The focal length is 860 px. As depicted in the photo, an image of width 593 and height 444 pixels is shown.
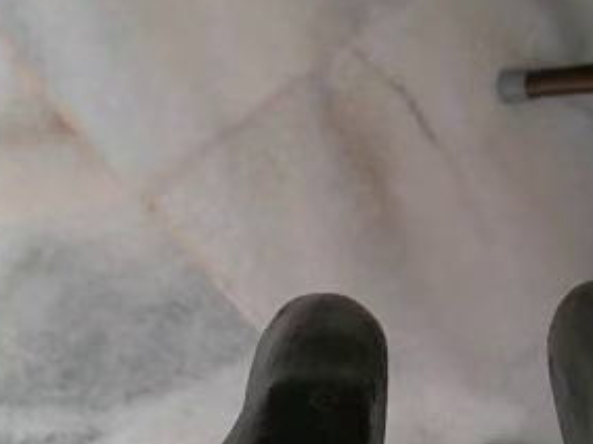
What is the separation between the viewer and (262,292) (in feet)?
2.110

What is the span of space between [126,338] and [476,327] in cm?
25.9

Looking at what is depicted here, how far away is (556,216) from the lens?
2.114ft

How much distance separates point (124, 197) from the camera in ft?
2.165

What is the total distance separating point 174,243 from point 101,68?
0.473 ft

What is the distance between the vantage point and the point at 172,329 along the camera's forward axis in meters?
0.642

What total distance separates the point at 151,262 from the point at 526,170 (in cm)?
29.2

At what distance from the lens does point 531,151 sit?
25.69 inches

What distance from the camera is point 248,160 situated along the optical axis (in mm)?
660

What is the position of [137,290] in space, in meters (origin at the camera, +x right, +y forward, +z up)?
(-0.115, 0.649, -0.051)

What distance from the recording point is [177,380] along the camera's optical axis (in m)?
0.637

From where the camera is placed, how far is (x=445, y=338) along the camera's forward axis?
0.632m

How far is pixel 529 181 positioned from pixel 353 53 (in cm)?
16.7

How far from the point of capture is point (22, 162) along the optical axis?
66.9 cm

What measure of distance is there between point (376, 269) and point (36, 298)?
0.249 meters

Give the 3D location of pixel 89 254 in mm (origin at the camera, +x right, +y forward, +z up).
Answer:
(-150, 655, -25)

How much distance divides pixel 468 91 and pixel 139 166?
0.838 feet

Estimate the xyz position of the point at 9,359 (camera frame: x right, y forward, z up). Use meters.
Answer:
(-0.206, 0.646, -0.101)
